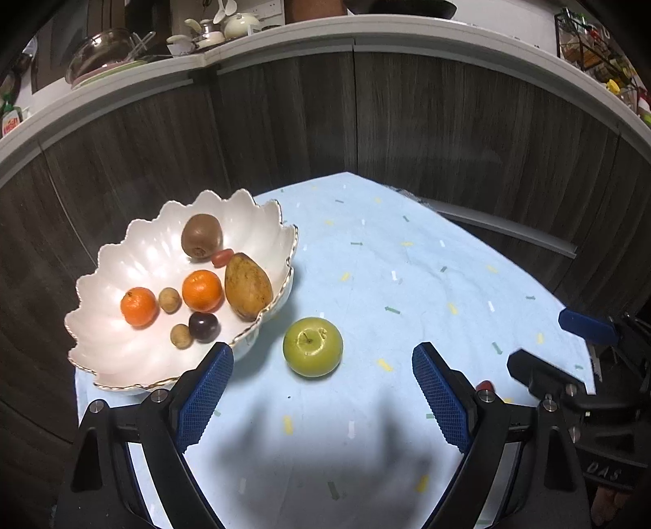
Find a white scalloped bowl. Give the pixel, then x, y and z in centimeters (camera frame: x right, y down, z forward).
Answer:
[122, 366], at (-19.7, 8.9, 17.7)

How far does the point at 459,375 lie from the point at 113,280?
1.210 feet

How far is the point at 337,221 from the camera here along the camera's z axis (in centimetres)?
35.9

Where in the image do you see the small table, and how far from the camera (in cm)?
[407, 265], 28.3 cm

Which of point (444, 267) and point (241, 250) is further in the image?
point (241, 250)

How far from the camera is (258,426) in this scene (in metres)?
0.168

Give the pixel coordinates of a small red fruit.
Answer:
(484, 385)

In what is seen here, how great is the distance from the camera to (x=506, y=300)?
0.750 ft

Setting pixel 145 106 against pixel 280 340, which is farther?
pixel 145 106

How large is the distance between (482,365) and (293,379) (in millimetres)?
171

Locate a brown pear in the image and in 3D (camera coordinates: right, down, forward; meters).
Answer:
[247,286], at (-0.064, 0.008, 0.209)

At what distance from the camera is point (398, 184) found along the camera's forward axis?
49.2 cm

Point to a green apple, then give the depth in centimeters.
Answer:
(312, 346), 17.9 centimeters

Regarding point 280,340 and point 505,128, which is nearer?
point 280,340

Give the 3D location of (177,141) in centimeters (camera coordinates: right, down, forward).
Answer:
(-33.9, -31.6, 45.0)

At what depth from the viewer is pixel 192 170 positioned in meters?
0.524

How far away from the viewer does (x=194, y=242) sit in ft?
0.912

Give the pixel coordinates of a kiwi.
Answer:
[202, 236]

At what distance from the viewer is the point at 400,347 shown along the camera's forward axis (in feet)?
0.693

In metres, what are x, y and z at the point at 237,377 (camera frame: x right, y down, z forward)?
(-0.075, 0.089, 0.200)

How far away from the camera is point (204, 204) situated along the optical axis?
31.4 centimetres

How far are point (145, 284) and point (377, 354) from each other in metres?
0.301

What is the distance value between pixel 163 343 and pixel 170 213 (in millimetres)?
193
